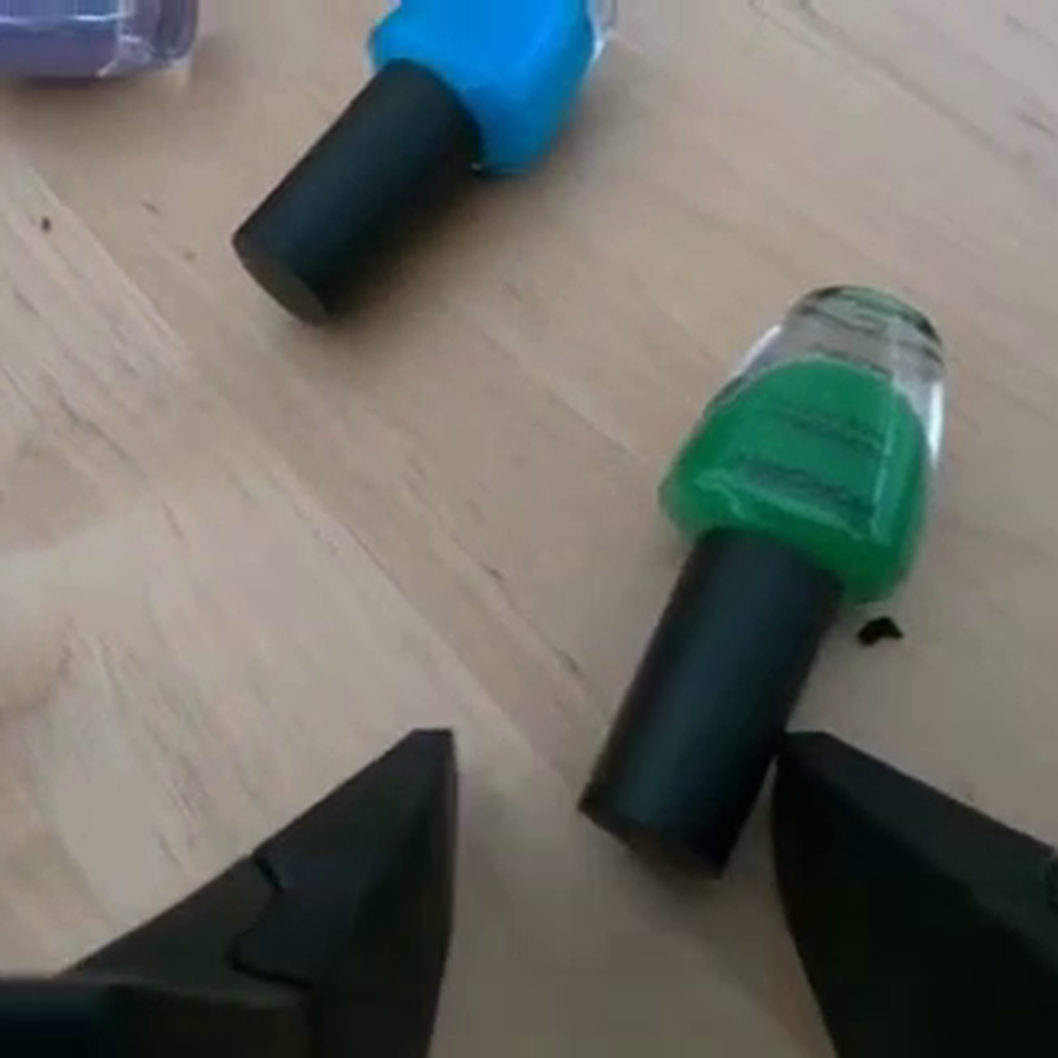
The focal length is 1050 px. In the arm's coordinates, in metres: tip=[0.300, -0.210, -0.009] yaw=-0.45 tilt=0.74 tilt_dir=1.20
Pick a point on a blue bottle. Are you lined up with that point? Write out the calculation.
Blue bottle: at (438, 95)
Going straight down, the gripper lands at: (613, 765)
Offset right in the image ≈ -0.018 m
Offset up in the image ≈ 0.071 m
Image right, in the arm's axes = (cos(yaw), sin(yaw)) = (cos(-0.45), sin(-0.45)) = (0.900, -0.435)
Image up, in the arm's axes = (-sin(yaw), cos(yaw)) = (0.435, 0.900)
Move = offset right × image right + offset up × image up = -0.018 × (0.900, -0.435) + 0.071 × (0.435, 0.900) = (0.015, 0.072) m
Target = tip + move = (0.300, -0.210) + (0.015, 0.072) = (0.315, -0.138) m
Distance to move = √(0.015² + 0.072²) = 0.074 m
Lined up (within 0.02 m)? 0.074 ≥ 0.02, so no
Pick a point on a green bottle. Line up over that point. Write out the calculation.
Green bottle: at (797, 454)
Going straight down, the gripper lands at: (613, 765)
Offset right in the image ≈ 0.017 m
Offset up in the image ≈ 0.023 m
Image right, in the arm's axes = (cos(yaw), sin(yaw)) = (cos(-0.45), sin(-0.45)) = (0.900, -0.435)
Image up, in the arm's axes = (-sin(yaw), cos(yaw)) = (0.435, 0.900)
Move = offset right × image right + offset up × image up = 0.017 × (0.900, -0.435) + 0.023 × (0.435, 0.900) = (0.025, 0.013) m
Target = tip + move = (0.300, -0.210) + (0.025, 0.013) = (0.325, -0.197) m
Distance to move = √(0.025² + 0.013²) = 0.028 m
Lined up before the move (within 0.02 m)? 0.028 ≥ 0.02, so no
